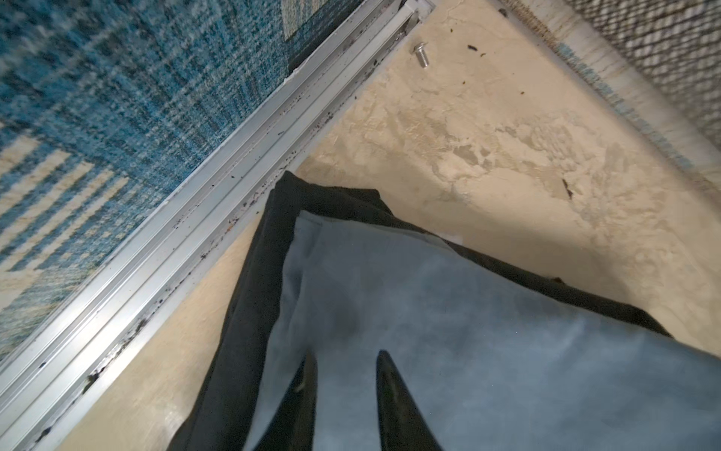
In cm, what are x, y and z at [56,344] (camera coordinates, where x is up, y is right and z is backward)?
(-8.3, -20.4, -17.7)

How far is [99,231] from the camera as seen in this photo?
16.8 cm

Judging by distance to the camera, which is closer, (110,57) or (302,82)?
(110,57)

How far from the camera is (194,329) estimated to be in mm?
148

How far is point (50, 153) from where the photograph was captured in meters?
0.112

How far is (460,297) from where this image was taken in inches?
4.62

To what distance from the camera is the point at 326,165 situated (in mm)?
170

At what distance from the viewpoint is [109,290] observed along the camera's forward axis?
186 mm

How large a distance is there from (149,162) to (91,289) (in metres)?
0.105

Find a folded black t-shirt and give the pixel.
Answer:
[250, 292]

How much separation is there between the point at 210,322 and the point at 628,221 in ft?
1.007

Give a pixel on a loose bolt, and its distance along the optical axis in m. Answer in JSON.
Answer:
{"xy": [421, 55], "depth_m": 0.191}

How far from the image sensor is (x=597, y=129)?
20.3 centimetres

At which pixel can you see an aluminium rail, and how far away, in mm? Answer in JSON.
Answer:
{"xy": [195, 254], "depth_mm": 171}

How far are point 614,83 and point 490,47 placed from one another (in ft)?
0.389

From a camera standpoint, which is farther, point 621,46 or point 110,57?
point 621,46

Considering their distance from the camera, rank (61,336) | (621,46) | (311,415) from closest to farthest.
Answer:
(311,415) → (61,336) → (621,46)

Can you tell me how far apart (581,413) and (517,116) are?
7.01 inches

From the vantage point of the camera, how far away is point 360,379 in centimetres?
10.7

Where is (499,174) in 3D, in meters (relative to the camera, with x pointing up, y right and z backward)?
(0.030, 0.113, -0.186)
